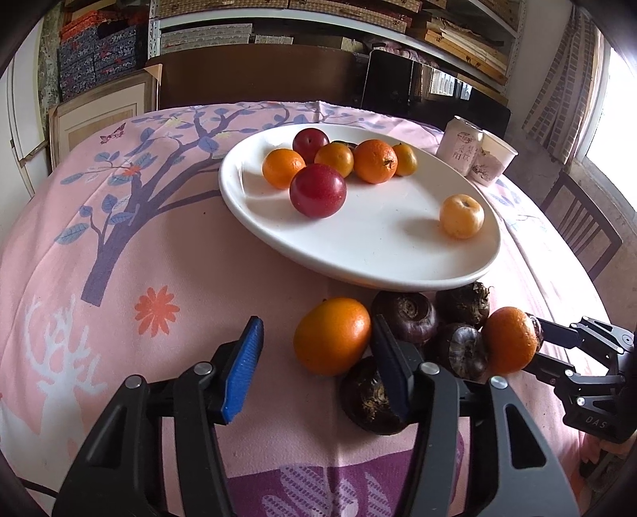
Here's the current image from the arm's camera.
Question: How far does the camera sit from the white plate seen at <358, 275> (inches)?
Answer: 4.5 inches

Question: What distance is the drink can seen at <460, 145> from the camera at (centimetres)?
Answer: 29.3 centimetres

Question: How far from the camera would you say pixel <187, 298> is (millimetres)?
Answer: 133 millimetres

